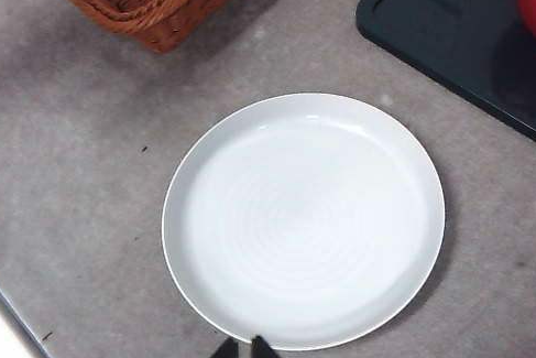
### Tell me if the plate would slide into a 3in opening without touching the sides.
No

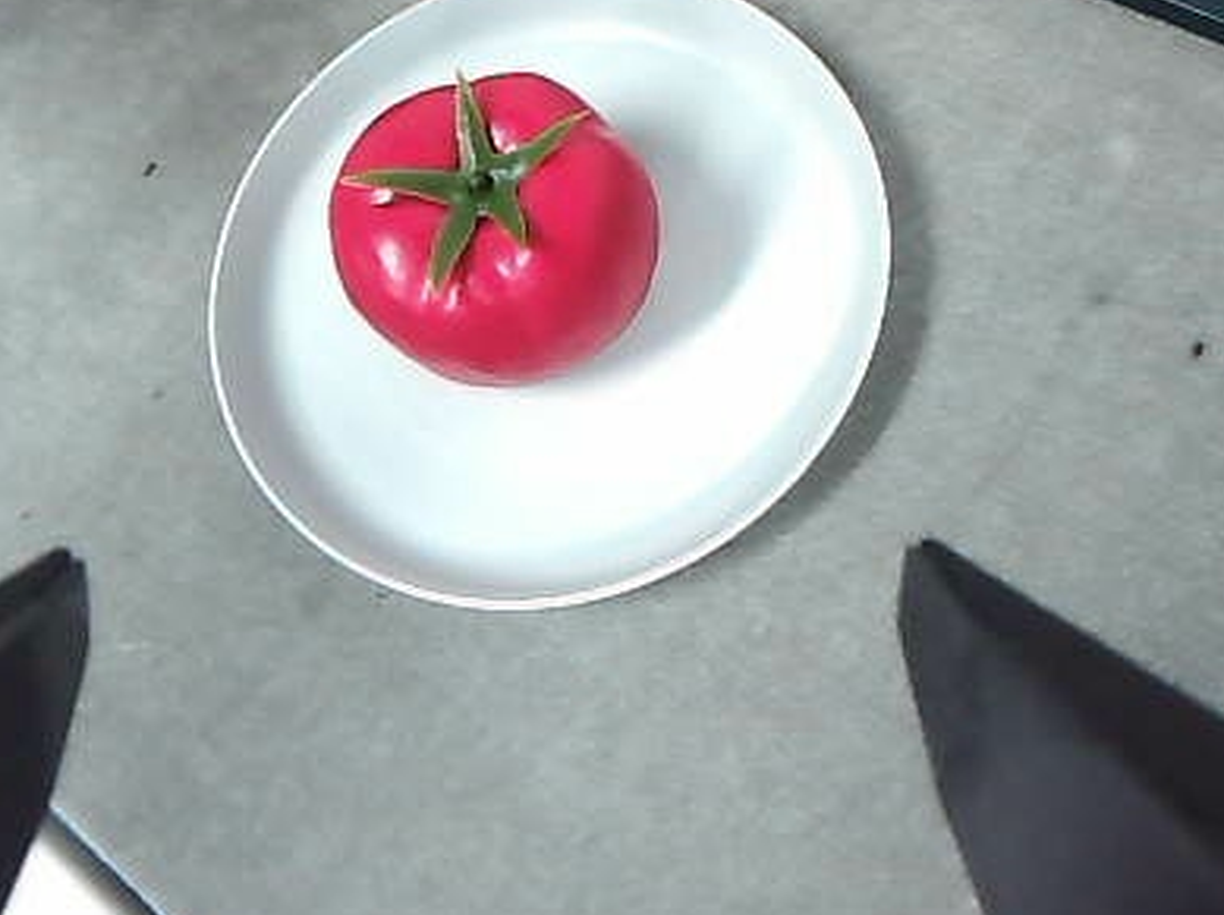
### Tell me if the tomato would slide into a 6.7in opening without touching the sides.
Yes

